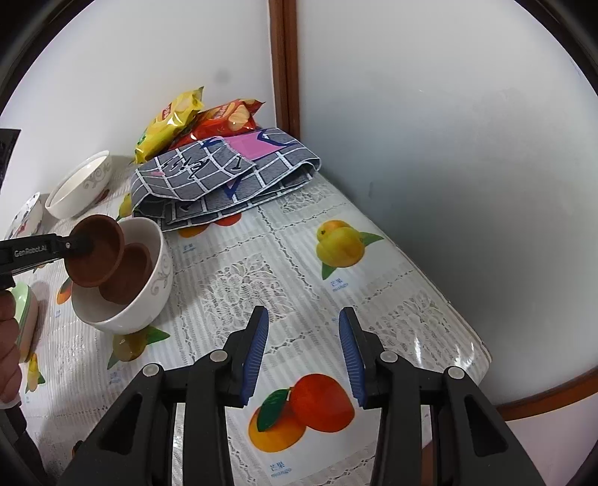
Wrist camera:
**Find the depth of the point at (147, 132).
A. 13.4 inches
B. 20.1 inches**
A

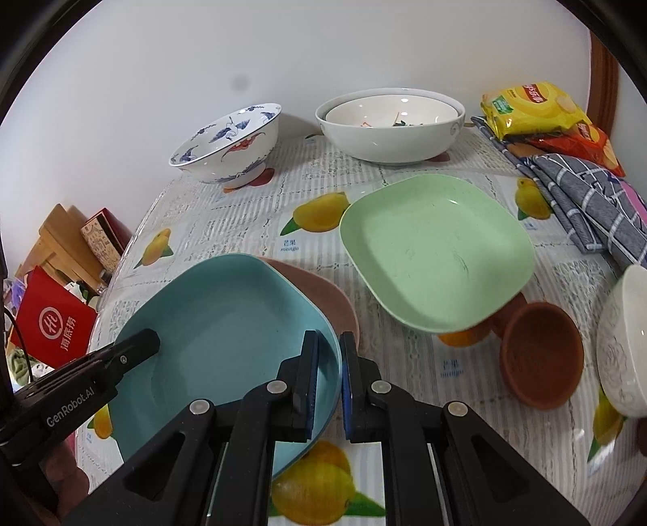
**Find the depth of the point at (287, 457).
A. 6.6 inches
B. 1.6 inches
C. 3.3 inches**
C

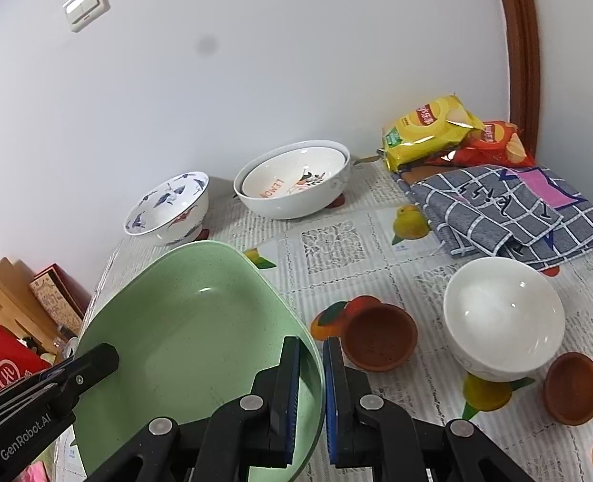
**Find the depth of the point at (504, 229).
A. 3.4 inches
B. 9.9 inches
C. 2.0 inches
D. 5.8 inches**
B

